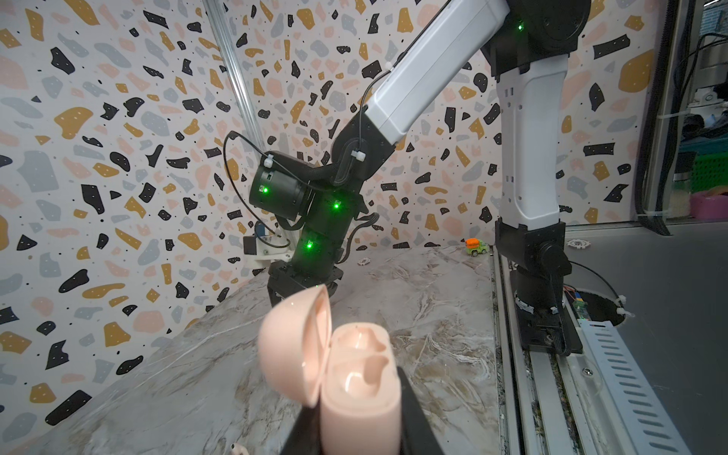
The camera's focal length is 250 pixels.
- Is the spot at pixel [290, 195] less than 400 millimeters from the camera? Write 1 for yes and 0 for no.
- 1
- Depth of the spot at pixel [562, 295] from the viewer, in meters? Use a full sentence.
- Relative to the camera, the spot at pixel [562, 295] sits at a depth of 0.382 meters.
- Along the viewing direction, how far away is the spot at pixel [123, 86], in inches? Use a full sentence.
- The estimated depth of the spot at pixel [123, 86] from the camera is 23.1 inches.
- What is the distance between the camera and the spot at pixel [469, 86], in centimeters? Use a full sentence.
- Measured from the camera, the spot at pixel [469, 86] is 63.0 centimeters away.
